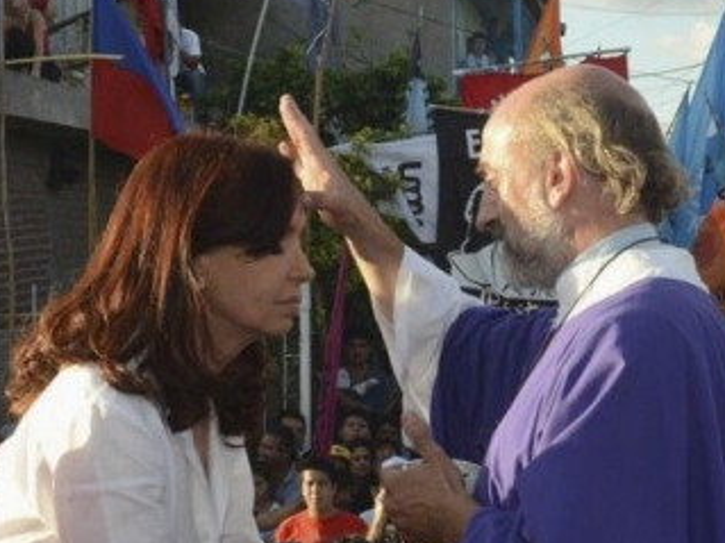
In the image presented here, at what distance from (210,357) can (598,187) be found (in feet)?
2.75

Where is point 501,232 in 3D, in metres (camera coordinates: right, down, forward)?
(0.26, -0.07, 4.36)

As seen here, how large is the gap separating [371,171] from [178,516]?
41.9 ft

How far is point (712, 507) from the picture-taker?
3759 mm

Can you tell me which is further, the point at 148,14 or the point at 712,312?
the point at 148,14

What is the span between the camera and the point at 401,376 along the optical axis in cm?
504

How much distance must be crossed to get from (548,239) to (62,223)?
1949cm

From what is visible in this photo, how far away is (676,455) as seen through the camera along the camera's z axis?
12.3 feet

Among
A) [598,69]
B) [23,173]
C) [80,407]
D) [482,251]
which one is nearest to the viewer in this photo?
[80,407]

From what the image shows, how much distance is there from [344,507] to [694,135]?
6.13 m

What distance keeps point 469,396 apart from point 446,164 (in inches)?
377

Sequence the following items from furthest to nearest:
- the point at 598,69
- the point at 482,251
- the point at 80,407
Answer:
the point at 482,251
the point at 598,69
the point at 80,407

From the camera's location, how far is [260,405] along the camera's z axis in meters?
3.94

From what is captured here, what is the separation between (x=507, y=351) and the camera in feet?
15.8

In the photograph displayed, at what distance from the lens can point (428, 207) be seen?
15.2 m

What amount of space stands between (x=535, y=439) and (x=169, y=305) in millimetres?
685

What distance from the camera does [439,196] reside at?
14.5 metres

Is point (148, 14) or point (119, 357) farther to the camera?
point (148, 14)

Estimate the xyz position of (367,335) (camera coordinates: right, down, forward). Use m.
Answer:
(0.04, 0.54, 19.77)

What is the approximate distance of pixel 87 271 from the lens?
378 cm

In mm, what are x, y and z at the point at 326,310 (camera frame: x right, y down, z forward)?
(-306, 327, 19730)

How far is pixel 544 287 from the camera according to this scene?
14.3ft

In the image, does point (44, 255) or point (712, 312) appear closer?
point (712, 312)
